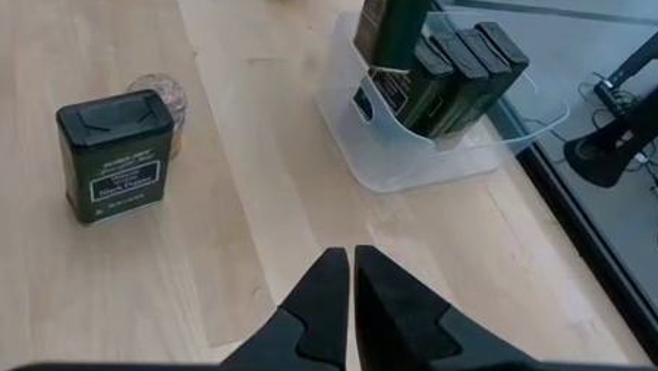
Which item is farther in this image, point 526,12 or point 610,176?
point 526,12

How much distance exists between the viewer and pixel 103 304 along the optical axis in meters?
0.275

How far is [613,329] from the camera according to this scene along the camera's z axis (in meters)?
0.415

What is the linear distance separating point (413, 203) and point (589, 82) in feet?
8.341

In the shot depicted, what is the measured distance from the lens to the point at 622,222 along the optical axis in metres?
2.006

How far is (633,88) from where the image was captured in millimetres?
2539

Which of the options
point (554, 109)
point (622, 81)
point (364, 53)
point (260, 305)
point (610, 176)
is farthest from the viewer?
point (622, 81)

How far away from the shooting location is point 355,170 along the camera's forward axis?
40.3cm

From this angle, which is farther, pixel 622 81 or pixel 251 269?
pixel 622 81

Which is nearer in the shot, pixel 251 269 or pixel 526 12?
pixel 251 269

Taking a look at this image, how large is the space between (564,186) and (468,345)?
46.1 cm

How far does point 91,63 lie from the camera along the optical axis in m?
0.372

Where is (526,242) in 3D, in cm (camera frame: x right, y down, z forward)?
(17.6, 5.1, 43.5)

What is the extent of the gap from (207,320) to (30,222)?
127 mm

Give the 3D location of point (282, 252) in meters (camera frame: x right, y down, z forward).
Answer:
(-0.034, 0.048, 0.339)

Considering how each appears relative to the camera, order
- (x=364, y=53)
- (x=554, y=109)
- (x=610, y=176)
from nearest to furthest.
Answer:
(x=364, y=53) → (x=554, y=109) → (x=610, y=176)

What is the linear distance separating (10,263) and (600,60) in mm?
3088

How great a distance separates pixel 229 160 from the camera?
368 millimetres

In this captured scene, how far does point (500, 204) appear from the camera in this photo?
452 mm

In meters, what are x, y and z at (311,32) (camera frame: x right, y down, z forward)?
(-0.020, -0.161, 0.500)

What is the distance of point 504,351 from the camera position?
63mm

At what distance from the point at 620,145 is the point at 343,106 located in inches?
82.29

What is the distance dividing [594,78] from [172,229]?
2782 millimetres
